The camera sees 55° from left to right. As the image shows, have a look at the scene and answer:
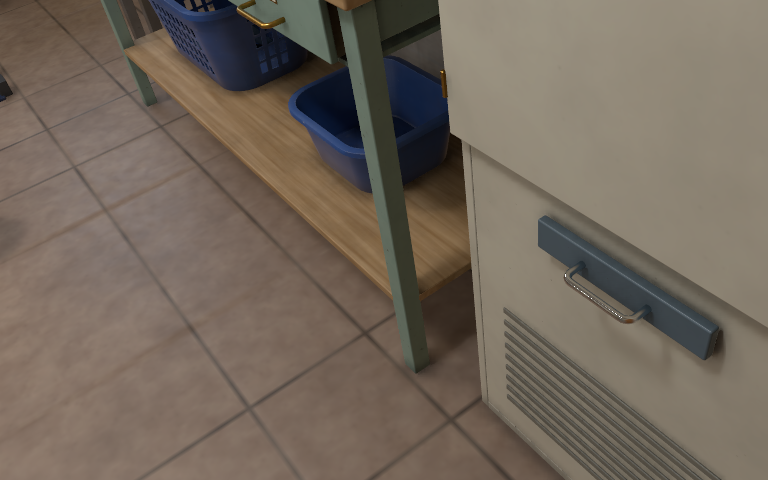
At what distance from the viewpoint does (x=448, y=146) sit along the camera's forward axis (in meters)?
1.752

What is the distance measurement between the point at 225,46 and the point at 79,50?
4.274ft

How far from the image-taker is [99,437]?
1.539m

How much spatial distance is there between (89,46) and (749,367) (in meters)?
2.840

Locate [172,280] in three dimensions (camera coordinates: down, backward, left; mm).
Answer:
(103, -1866, 539)

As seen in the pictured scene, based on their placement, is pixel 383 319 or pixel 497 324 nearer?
pixel 497 324

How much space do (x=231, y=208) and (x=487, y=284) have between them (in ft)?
3.451

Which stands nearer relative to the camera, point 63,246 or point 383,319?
point 383,319

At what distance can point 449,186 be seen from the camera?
164.1 centimetres

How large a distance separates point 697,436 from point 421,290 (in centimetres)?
60.9

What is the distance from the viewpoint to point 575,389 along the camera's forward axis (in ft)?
3.690

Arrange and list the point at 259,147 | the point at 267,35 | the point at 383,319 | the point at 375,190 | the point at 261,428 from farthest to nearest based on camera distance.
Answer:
the point at 267,35 → the point at 259,147 → the point at 383,319 → the point at 261,428 → the point at 375,190

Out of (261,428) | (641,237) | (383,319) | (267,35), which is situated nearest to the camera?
(641,237)

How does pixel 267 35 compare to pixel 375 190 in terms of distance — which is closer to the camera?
pixel 375 190

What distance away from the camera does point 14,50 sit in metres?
3.028

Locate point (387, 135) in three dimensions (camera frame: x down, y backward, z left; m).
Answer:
(-0.164, -1.151, -0.006)

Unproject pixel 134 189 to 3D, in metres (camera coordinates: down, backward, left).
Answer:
(-0.151, -2.182, 0.744)

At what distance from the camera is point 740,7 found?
566 millimetres

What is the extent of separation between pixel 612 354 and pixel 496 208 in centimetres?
25.7

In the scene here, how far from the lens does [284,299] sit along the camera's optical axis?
5.779 ft

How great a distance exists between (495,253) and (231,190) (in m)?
1.173

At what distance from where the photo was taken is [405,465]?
1394mm

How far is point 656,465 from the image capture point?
3.422 ft
